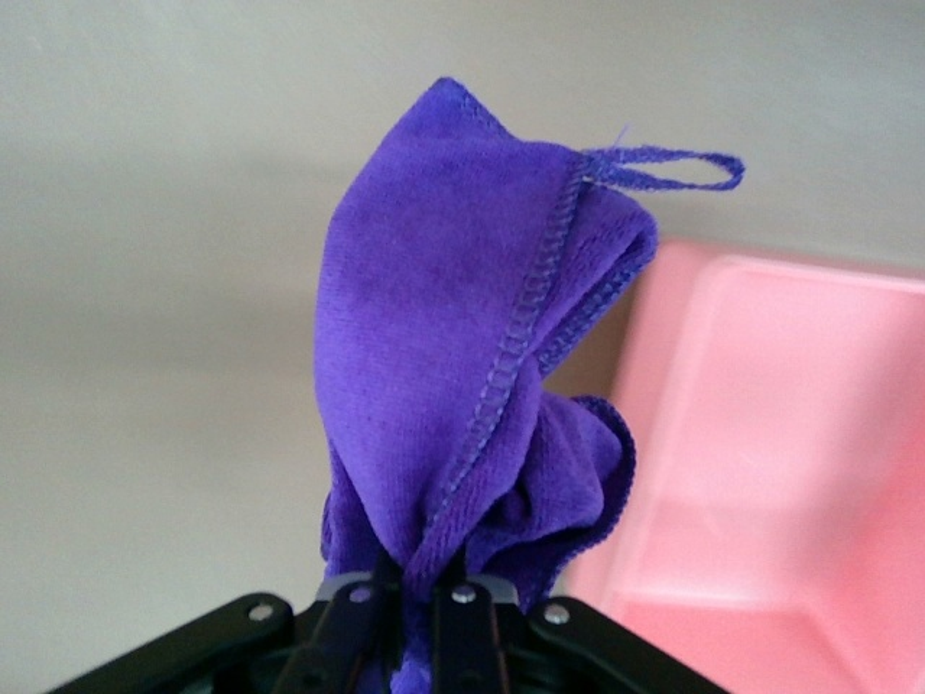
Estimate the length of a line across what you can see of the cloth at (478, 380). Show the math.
Real size ≈ 11.6 cm
Opposite edges: (410, 598), (553, 143)
Size in the image = √((553 − 410)² + (598 − 143)²) = 477 px
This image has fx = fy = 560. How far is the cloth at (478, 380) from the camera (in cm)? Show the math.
Distance from the camera = focal length × real size ÷ size in the image = 560 × 11.6 ÷ 477 = 13.6 cm
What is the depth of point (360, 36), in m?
0.310
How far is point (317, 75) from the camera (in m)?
0.317
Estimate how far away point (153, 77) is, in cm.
31.5
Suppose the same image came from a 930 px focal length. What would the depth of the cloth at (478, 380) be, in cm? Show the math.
Distance from the camera = focal length × real size ÷ size in the image = 930 × 11.6 ÷ 477 = 22.6 cm
